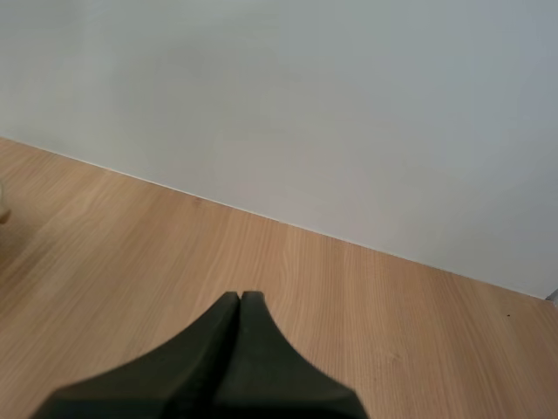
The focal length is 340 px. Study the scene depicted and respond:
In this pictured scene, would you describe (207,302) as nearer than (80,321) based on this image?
No

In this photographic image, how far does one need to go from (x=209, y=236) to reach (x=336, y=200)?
6.75 inches

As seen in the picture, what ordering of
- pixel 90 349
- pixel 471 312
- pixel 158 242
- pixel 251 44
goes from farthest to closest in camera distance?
pixel 471 312, pixel 158 242, pixel 251 44, pixel 90 349

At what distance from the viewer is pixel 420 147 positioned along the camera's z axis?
15.42 inches

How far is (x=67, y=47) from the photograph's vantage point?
0.372 metres

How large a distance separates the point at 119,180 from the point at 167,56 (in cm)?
18.3

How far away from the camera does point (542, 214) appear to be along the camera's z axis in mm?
424

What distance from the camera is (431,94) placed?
357mm

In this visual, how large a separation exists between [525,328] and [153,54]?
572mm

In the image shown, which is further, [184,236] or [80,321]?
[184,236]

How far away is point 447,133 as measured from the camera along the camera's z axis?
14.90 inches

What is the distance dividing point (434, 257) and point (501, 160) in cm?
16.2

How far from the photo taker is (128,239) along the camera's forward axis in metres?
0.386

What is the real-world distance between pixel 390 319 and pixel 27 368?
0.355m

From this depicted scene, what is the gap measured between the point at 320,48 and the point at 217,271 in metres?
0.263

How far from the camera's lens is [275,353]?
7.2 cm

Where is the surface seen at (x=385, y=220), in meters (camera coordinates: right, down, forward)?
(0.142, 0.010, 0.458)

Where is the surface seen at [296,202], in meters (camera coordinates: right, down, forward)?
(0.021, -0.014, 0.459)

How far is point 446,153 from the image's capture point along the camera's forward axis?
1.287 ft

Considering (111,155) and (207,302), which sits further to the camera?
(111,155)

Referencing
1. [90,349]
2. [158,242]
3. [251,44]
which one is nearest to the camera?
[90,349]

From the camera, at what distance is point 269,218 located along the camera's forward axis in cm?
47.9

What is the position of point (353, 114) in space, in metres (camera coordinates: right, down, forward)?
(0.081, -0.110, 0.378)
